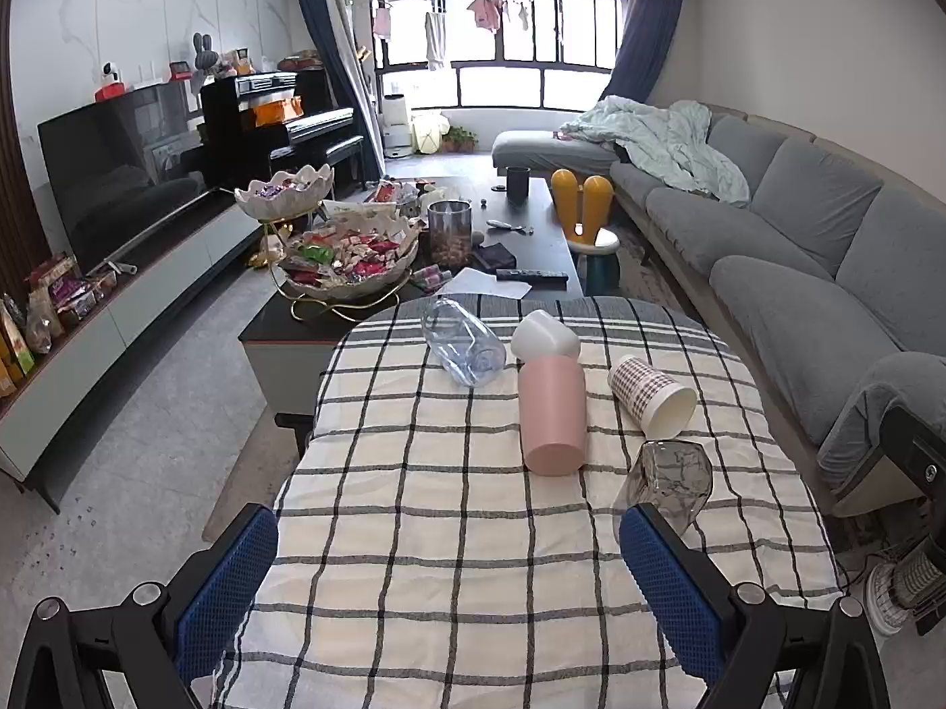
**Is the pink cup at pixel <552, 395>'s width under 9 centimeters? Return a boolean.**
True

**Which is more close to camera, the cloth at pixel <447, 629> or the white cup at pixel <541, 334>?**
cloth

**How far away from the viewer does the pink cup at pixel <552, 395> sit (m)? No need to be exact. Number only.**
0.39

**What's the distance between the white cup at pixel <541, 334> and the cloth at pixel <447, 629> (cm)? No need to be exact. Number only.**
33

